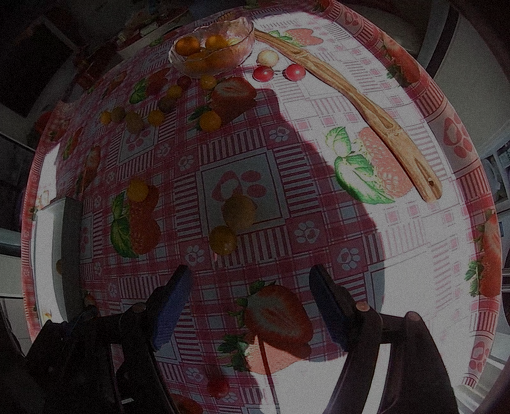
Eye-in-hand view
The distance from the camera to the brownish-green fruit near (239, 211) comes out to 14.4 centimetres.
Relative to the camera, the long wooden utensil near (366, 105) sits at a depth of 14.8 centimetres.
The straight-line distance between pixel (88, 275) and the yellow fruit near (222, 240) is 22.2 centimetres.
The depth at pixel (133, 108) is 24.0 centimetres.
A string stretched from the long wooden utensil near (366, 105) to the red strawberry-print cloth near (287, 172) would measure 11.4 centimetres.
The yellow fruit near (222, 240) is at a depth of 14.6 centimetres.
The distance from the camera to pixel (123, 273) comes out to 18.0 centimetres.
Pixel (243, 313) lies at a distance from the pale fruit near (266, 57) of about 27.3 centimetres.
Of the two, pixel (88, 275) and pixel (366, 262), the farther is pixel (88, 275).
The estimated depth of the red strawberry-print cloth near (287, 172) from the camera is 16.1 centimetres.
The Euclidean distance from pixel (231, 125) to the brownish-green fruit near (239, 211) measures 9.9 centimetres.
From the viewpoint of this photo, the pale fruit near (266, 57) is 17.8 centimetres away.
